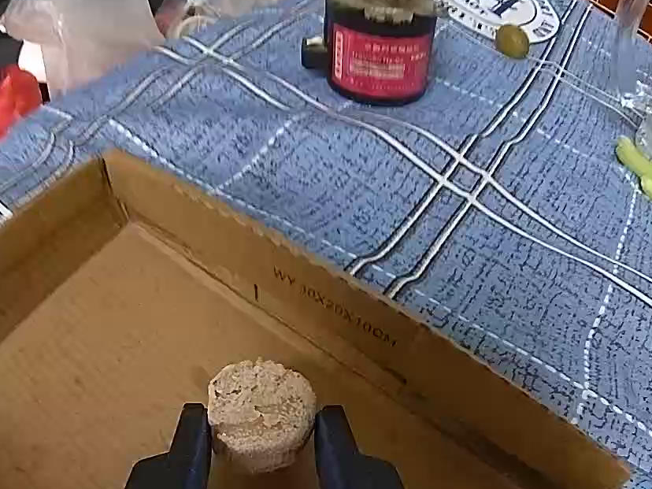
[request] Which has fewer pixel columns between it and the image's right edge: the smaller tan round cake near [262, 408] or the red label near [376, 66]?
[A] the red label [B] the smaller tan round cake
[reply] [A] the red label
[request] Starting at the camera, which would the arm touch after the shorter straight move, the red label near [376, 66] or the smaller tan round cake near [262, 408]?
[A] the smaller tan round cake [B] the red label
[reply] [A] the smaller tan round cake
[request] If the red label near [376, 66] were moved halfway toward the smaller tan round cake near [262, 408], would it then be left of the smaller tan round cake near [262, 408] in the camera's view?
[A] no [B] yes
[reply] [A] no
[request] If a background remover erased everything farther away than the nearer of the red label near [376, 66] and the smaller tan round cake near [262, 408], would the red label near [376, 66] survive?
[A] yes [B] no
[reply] [B] no
